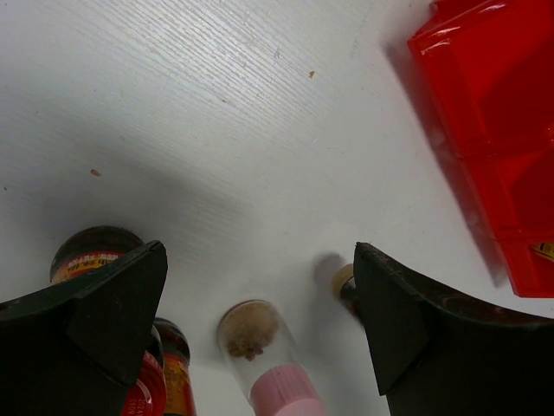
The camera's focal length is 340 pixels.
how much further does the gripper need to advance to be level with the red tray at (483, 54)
8.7 in
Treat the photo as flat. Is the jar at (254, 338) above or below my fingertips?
below
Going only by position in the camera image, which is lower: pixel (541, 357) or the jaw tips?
pixel (541, 357)
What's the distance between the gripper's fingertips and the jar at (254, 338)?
6.1 in
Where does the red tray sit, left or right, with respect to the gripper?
right
